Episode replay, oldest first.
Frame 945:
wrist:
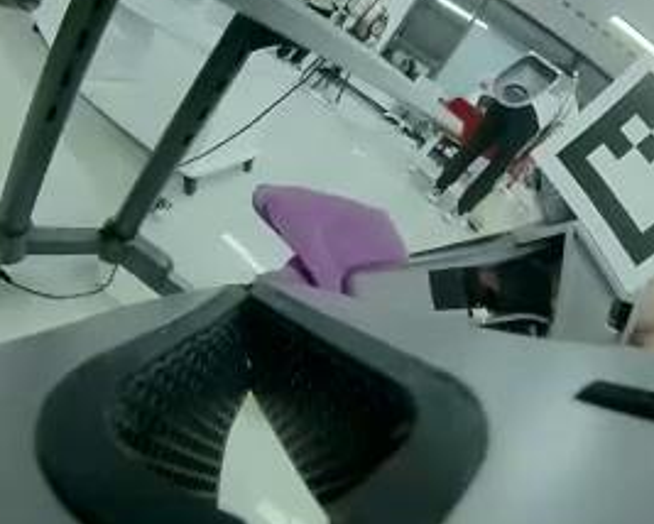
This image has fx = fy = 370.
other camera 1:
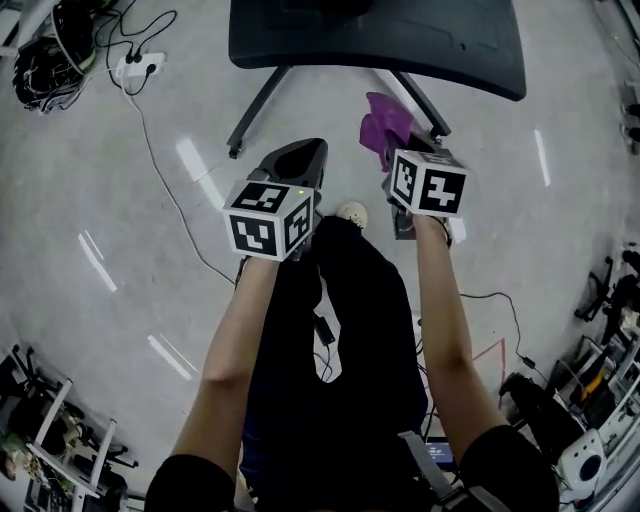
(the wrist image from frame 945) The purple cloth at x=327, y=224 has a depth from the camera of 0.218 m.
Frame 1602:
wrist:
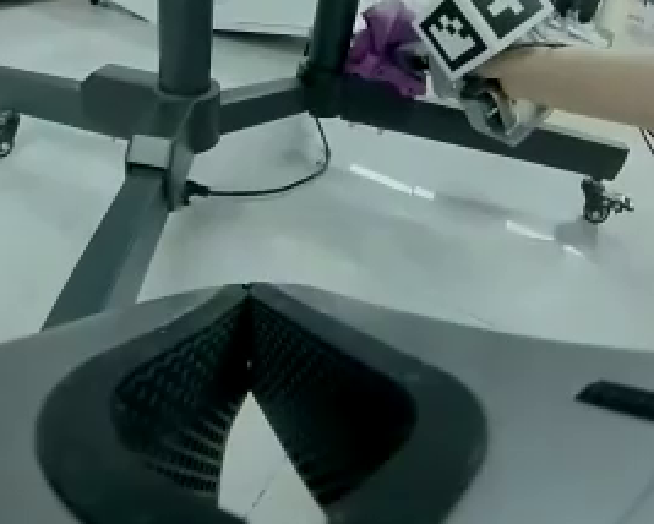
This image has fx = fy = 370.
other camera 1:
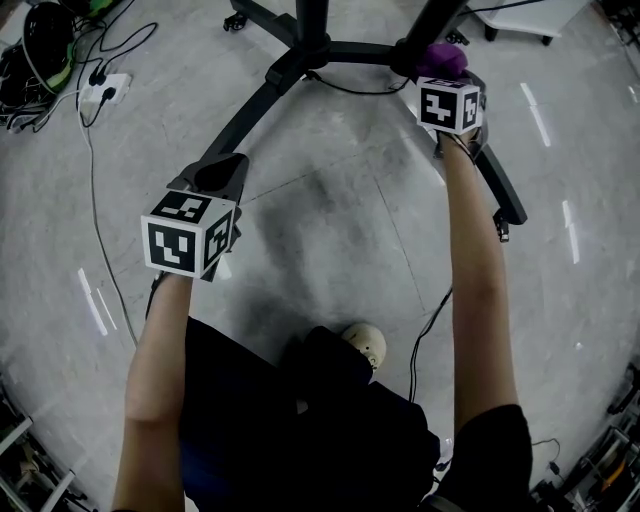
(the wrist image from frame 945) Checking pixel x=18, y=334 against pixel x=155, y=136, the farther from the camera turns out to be pixel x=155, y=136.
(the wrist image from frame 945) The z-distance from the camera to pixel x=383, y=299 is 0.205 m.
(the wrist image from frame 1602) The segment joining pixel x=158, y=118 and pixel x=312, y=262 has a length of 0.206 m.
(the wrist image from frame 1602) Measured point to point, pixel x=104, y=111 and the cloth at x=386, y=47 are 0.328 m apart.
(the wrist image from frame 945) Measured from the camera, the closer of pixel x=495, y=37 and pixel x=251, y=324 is pixel x=251, y=324.
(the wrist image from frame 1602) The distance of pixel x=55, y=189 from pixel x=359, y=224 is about 0.358 m.
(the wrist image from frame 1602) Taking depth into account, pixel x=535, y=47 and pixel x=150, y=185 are 0.324 m apart.
